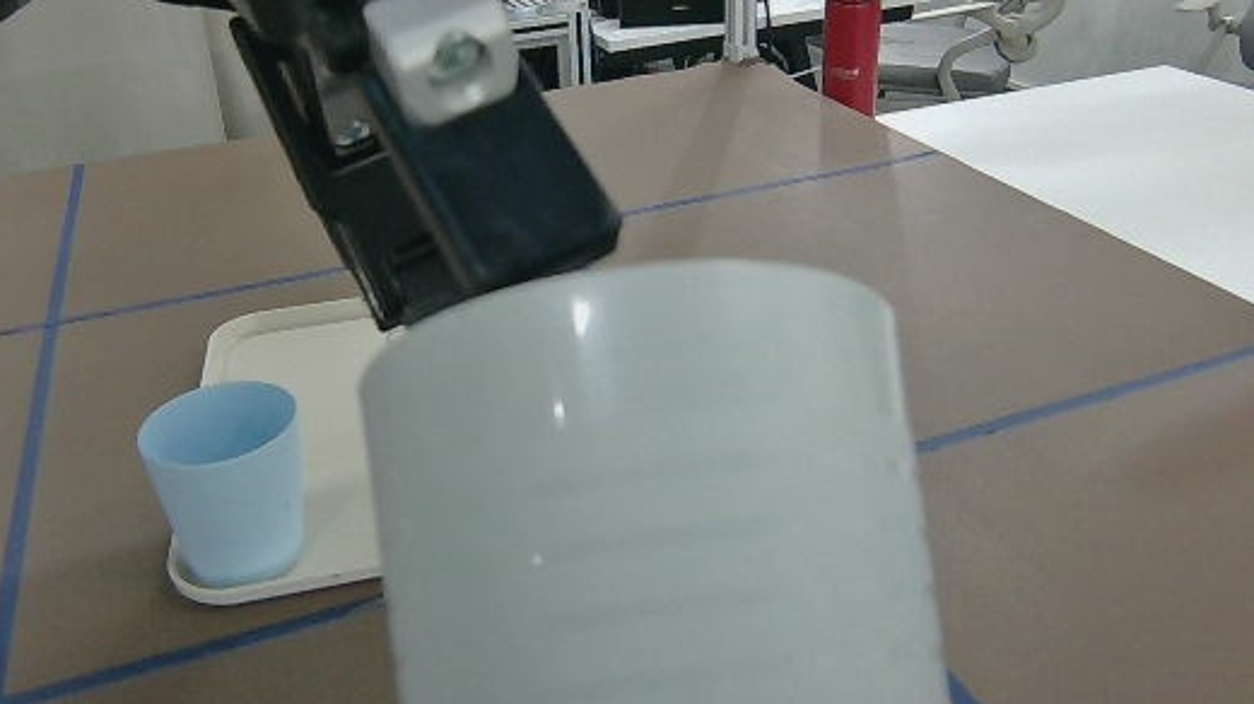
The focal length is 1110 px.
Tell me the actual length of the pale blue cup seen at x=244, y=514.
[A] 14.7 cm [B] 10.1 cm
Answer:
[B]
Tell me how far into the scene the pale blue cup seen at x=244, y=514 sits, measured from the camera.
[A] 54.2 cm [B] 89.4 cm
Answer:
[A]
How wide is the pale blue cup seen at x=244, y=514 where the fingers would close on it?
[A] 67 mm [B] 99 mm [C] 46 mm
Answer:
[A]
